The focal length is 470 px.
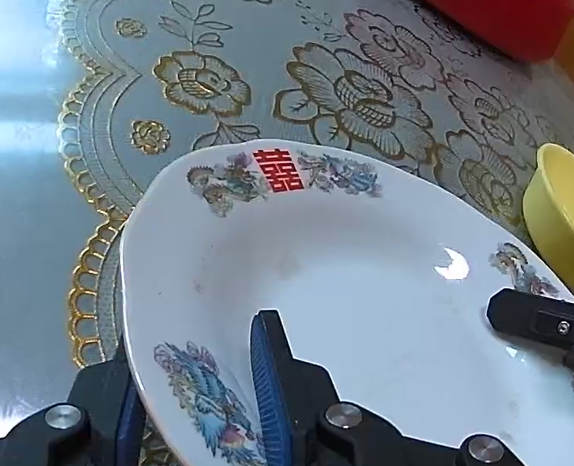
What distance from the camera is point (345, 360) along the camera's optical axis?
0.162 m

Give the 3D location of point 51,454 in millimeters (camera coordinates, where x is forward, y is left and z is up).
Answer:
(66, 38, -39)

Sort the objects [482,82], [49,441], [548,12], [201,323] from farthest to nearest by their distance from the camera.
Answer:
[548,12]
[482,82]
[201,323]
[49,441]

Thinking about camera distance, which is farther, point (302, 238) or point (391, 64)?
point (391, 64)

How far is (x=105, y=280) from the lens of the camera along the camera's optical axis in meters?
0.166

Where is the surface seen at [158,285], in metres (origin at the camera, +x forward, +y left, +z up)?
(0.120, 0.033, -0.014)

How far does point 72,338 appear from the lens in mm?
149

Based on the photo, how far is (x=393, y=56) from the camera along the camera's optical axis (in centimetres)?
38.1

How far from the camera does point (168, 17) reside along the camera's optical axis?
28.0 centimetres

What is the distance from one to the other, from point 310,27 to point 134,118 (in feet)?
0.633

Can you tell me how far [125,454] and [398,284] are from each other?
0.142m

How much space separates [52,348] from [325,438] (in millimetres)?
107

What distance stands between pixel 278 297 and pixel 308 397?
7.4 cm

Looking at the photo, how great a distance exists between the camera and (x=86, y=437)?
0.245ft

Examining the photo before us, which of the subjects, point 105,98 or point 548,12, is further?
point 548,12

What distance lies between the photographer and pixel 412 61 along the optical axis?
0.391 m

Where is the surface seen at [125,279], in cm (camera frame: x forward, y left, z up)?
(11.1, 4.0, -1.2)

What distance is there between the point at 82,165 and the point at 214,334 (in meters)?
0.109

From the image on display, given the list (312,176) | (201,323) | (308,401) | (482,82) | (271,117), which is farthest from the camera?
(482,82)

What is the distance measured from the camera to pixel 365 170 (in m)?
0.208

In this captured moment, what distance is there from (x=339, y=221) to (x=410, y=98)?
7.71 inches

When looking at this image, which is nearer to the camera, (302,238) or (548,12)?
(302,238)

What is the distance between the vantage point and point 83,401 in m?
0.084
